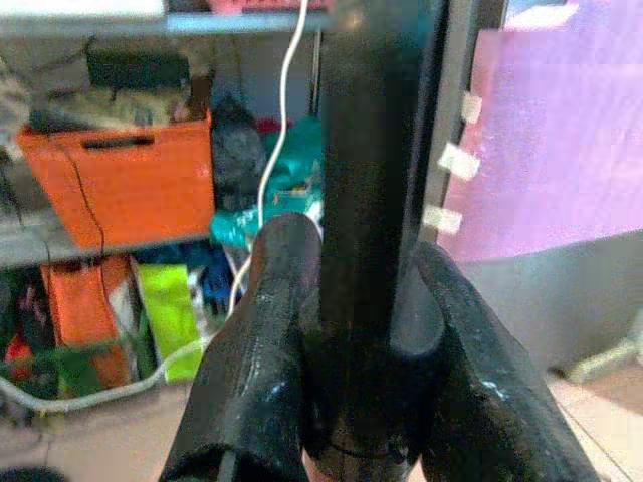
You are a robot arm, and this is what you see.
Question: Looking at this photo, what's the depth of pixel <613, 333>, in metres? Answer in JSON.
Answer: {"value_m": 1.011}

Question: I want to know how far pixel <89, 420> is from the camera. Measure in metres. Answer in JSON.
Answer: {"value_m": 0.920}

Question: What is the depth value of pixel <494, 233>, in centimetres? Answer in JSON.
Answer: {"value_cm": 66.1}

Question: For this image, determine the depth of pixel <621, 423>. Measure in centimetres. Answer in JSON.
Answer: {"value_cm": 92.9}

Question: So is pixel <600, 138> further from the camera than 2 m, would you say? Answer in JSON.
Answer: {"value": false}

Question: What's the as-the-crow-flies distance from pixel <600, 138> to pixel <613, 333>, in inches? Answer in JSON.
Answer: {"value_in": 24.3}

